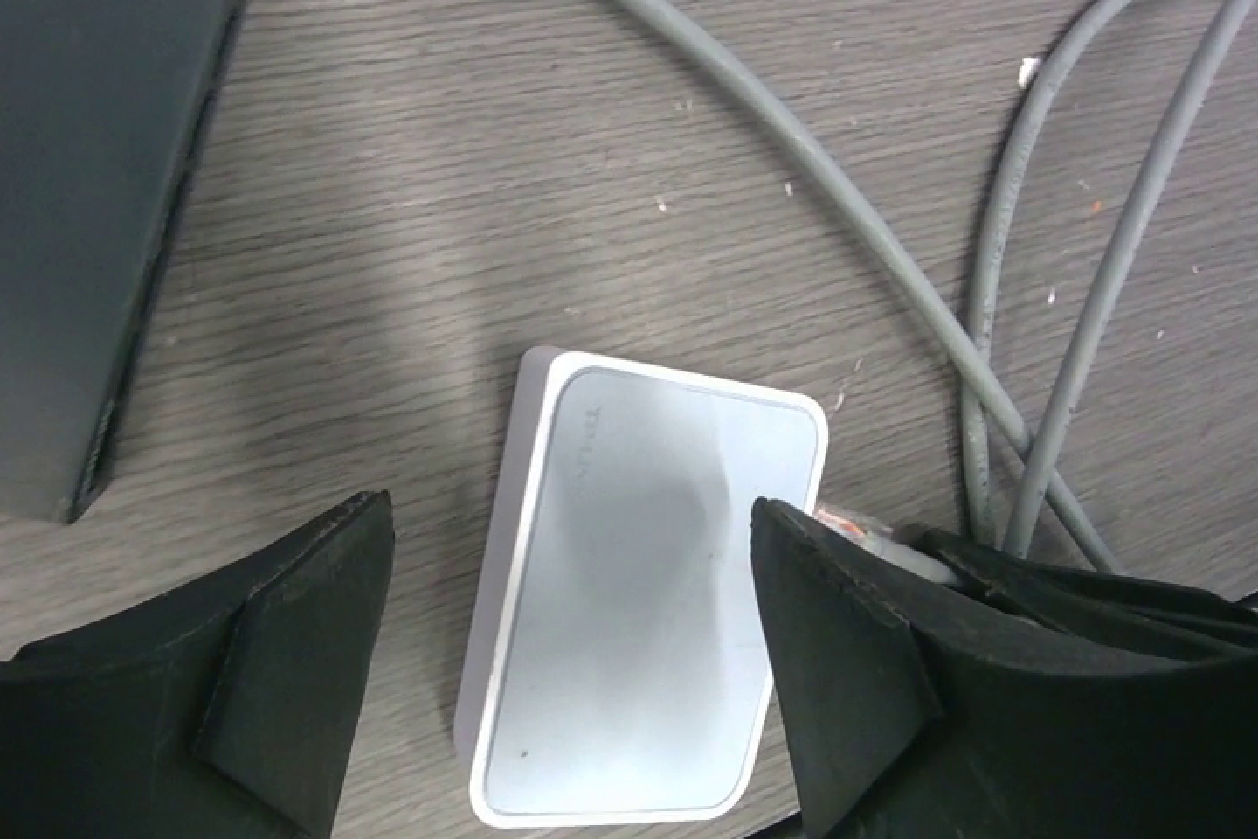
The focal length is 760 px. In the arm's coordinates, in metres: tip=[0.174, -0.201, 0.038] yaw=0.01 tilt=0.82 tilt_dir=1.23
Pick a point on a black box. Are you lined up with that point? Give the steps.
Black box: at (28, 104)
Going straight down, the gripper lands at: (562, 510)
Gap right in the image ≈ -0.085 m
Gap up in the image ≈ 0.070 m
Image right, in the arm's axes = (cos(yaw), sin(yaw)) = (cos(0.01), sin(0.01)) = (1.000, 0.010)
Image up, in the arm's axes = (-sin(yaw), cos(yaw)) = (-0.010, 1.000)
Move = gap right * image right + gap up * image up = -0.085 * (1.000, 0.010) + 0.070 * (-0.010, 1.000) = (-0.086, 0.069) m
Goal = tip + move = (0.174, -0.201) + (-0.086, 0.069) = (0.088, -0.132) m
Length of the move = sqrt((-0.086)^2 + 0.069^2) = 0.110 m
Lined up (within 0.02 m)? 0.110 >= 0.02, so no
